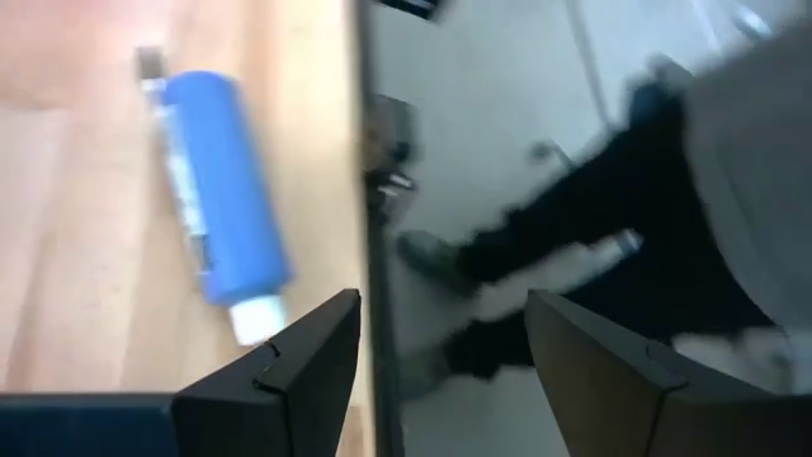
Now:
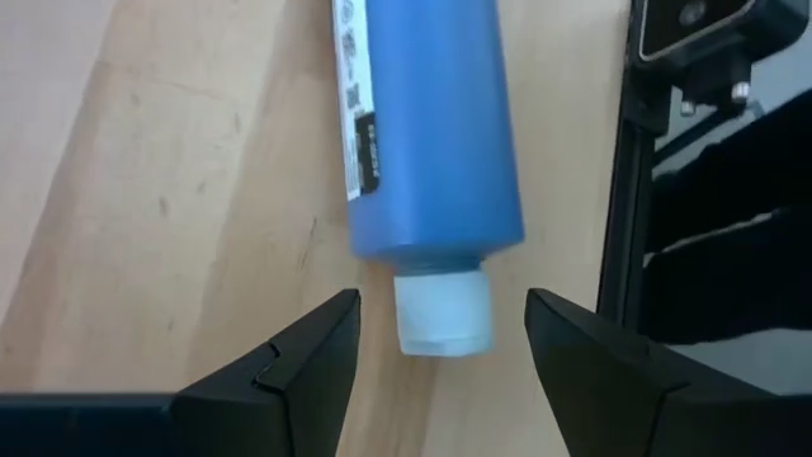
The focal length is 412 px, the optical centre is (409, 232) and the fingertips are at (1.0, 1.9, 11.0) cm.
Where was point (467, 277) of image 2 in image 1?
[269, 299]
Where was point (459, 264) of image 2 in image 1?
[263, 293]
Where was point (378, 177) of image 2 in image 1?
[212, 262]
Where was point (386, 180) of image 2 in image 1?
[217, 263]
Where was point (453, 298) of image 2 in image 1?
[263, 311]
